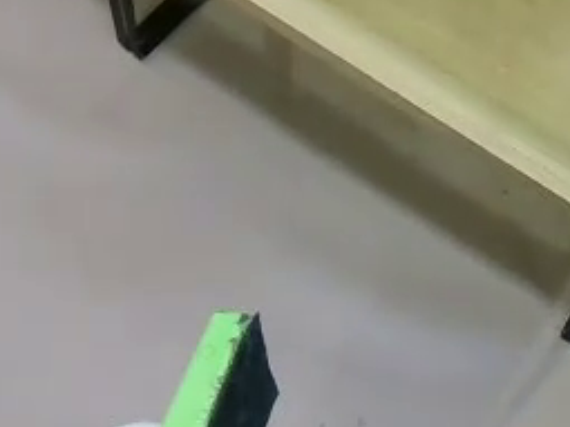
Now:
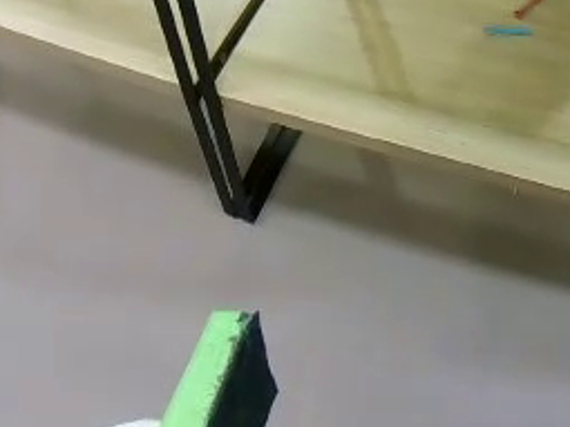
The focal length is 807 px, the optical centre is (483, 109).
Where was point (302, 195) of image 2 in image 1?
[196, 48]
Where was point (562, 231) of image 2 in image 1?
[432, 158]
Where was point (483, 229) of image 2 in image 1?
[356, 132]
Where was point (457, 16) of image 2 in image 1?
out of view
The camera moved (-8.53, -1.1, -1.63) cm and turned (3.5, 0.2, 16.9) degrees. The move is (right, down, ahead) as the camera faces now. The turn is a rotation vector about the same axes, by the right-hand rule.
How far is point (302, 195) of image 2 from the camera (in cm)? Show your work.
Same point in image 1: (196, 48)
Lens distortion: too large to triangulate
Estimated depth: about 63.3 cm
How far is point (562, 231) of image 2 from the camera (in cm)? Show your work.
Same point in image 1: (432, 158)
Lens distortion: small
Without the rotation = (432, 158) rotated by (-3.5, -0.2, -16.9) degrees = (453, 220)
Parallax in x = 453 - 562 = -109 px
Pixels from centre = 453 - 483 = -30 px
Depth = (focal length * move right - pixels from centre * move ahead) / parallax = (807 * (-8.53) - (-30) * (-1.63)) / (-109) = (-6883.71 - 48.9) / (-109) = -6932.61 / (-109) = 63.6 cm
